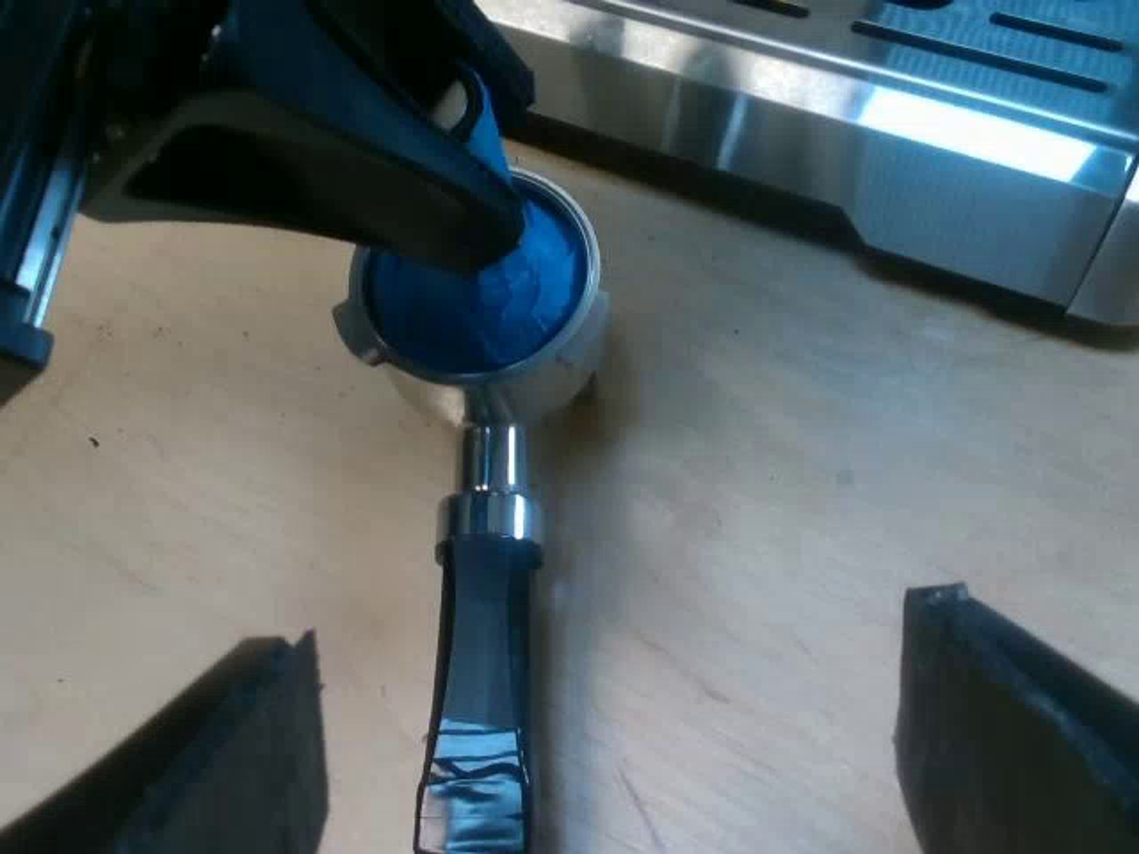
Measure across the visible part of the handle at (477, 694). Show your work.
True size ≈ 2.1 cm
Opposite edges: (434, 693), (527, 696)
Apparent size = √((527 − 434)² + (696 − 693)²) = 93 px
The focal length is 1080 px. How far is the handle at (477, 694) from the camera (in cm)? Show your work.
Distance from the camera = focal length × true size ÷ apparent size = 1080 × 2.1 ÷ 93 = 24.4 cm
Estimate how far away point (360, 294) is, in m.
0.26
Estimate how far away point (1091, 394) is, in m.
0.30
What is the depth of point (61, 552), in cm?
30.3
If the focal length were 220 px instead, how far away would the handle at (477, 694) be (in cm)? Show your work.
Distance from the camera = focal length × true size ÷ apparent size = 220 × 2.1 ÷ 93 = 5.0 cm
